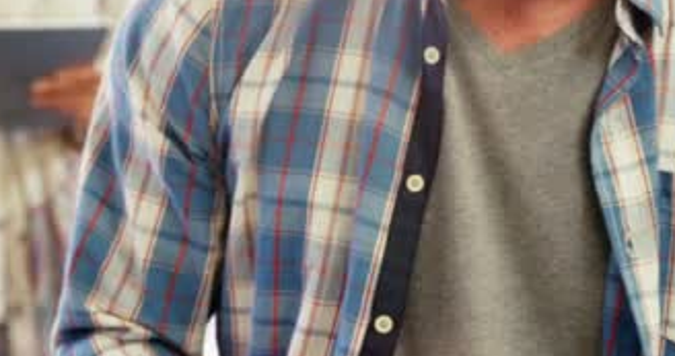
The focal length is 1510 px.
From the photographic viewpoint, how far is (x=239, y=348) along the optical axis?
48.1 inches

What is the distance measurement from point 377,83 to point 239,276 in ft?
0.62

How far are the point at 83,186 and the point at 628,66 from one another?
0.44 meters

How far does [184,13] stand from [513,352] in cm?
37

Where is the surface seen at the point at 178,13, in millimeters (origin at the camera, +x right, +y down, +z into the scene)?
(-124, -128, 1178)

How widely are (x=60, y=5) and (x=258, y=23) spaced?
4.42 ft

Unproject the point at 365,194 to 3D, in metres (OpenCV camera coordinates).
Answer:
(0.02, 0.01, 1.16)

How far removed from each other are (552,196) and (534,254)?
0.15 feet

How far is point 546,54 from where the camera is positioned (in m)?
1.18

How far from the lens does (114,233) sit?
1201 millimetres

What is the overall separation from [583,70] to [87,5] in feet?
4.76

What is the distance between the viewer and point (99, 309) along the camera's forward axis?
119cm

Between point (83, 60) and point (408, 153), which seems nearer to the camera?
point (408, 153)

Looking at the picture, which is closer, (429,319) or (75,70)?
(429,319)

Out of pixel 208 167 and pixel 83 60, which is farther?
pixel 83 60

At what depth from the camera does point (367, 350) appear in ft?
3.75

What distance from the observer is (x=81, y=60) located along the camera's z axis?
2392mm

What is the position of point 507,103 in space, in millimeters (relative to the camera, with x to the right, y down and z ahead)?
(131, -57, 1165)

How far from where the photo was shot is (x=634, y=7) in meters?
1.16

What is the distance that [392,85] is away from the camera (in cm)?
117

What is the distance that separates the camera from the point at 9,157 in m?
2.45
